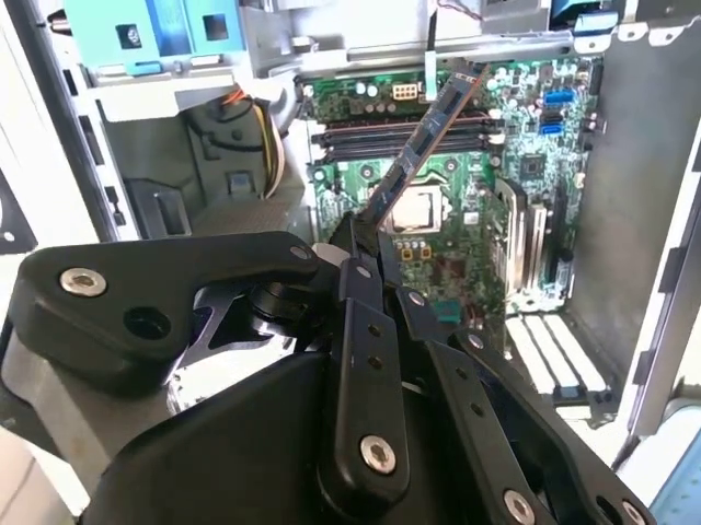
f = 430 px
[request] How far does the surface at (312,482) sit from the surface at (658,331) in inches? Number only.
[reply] 11.7
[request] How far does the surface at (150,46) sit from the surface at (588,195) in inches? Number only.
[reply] 14.1
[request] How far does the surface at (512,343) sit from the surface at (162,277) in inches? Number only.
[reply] 15.5
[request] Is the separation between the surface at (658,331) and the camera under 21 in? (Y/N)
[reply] Y
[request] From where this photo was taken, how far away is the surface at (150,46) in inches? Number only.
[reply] 8.2
